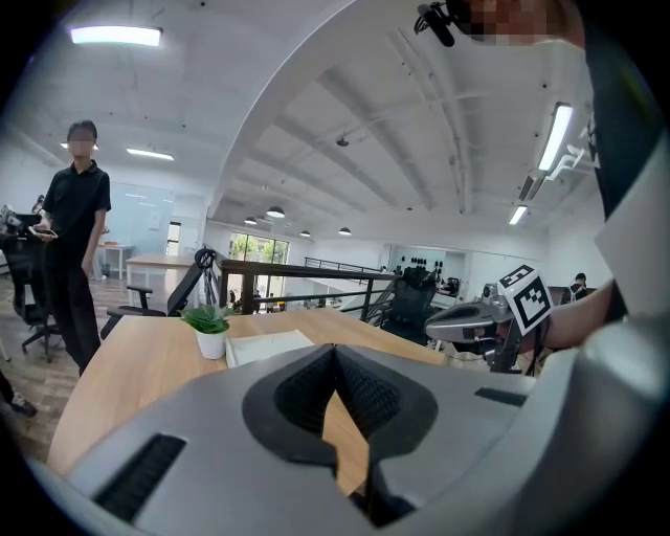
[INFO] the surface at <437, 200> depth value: 467 cm.
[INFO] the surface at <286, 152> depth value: 352 cm.
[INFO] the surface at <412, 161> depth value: 312 cm.
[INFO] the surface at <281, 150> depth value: 342 cm.
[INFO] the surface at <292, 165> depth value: 415 cm.
